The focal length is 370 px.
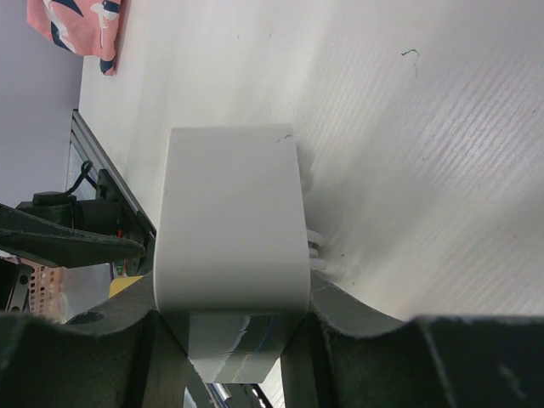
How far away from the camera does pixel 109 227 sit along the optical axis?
530 mm

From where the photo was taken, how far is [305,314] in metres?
0.082

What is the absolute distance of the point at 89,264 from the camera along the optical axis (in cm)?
21.1

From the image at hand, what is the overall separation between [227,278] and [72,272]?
880mm

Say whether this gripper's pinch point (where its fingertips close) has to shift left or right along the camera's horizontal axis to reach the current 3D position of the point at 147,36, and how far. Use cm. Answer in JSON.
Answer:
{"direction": "left", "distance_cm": 14.6}

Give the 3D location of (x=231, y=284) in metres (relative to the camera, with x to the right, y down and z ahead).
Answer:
(-0.009, 0.017, 0.079)

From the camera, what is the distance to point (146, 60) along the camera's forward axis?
467 millimetres

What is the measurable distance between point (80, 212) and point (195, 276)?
50.0 cm

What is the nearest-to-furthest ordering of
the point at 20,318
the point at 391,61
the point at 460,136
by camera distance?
the point at 20,318, the point at 460,136, the point at 391,61

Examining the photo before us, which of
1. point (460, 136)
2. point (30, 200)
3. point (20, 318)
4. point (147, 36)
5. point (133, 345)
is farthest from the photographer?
point (30, 200)

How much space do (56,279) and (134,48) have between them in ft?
2.220

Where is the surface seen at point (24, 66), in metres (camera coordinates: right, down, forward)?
(-0.455, -0.253, 0.631)

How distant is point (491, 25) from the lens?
193 mm

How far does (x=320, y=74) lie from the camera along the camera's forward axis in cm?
27.0

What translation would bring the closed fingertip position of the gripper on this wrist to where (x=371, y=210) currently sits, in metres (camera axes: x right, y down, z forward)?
(0.081, -0.013, 0.101)

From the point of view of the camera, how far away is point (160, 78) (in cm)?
44.6

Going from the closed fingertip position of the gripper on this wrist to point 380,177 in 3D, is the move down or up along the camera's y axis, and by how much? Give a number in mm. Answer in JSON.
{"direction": "up", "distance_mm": 34}

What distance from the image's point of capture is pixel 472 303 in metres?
0.209

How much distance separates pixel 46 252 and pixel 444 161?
0.228 meters

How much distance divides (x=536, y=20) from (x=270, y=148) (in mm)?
164

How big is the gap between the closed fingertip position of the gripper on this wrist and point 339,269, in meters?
0.142

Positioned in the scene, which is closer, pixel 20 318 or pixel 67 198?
pixel 20 318

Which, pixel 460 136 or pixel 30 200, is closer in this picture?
pixel 460 136

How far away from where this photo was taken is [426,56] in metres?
0.217

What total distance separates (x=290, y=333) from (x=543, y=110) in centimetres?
16.7

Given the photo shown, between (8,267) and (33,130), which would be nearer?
(8,267)

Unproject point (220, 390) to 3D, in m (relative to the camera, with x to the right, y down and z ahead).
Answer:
(-0.057, 0.204, 0.395)
